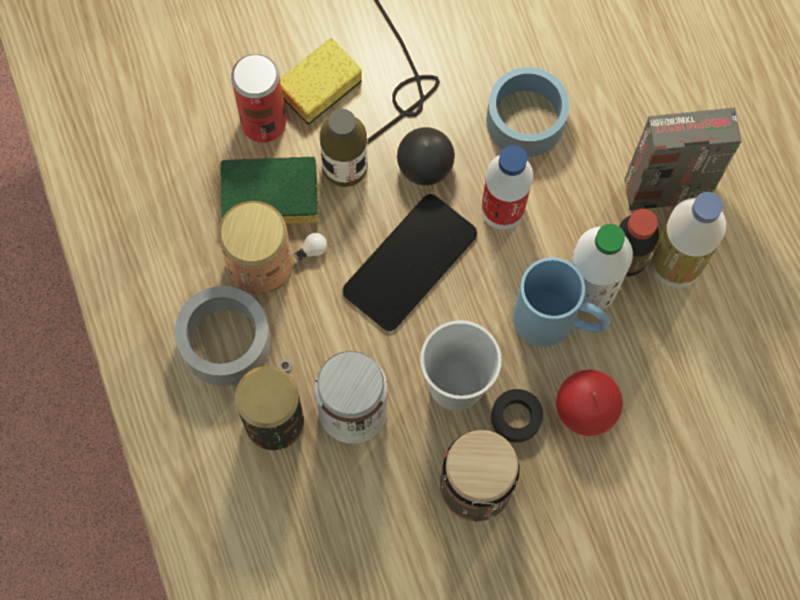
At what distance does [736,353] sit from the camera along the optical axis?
1.788 metres

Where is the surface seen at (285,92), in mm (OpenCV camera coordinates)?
(-132, -240, 1843)

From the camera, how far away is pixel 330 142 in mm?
1747

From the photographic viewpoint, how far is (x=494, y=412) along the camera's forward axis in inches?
68.73

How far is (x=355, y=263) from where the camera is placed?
1815 millimetres

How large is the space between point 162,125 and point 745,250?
2.266 feet

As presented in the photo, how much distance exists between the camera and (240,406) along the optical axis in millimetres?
1640

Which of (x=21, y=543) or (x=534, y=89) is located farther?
(x=21, y=543)

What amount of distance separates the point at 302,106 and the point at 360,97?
7.9 centimetres

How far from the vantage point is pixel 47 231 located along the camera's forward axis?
2.551 m

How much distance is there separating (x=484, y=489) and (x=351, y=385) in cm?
17.3

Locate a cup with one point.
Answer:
(460, 364)

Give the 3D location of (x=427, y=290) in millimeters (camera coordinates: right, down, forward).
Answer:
(31, -11, 1798)

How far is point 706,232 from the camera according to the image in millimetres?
1665

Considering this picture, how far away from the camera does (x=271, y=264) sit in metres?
1.716

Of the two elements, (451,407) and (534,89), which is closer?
(451,407)

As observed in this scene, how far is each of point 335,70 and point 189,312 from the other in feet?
1.104

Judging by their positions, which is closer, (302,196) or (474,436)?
(474,436)
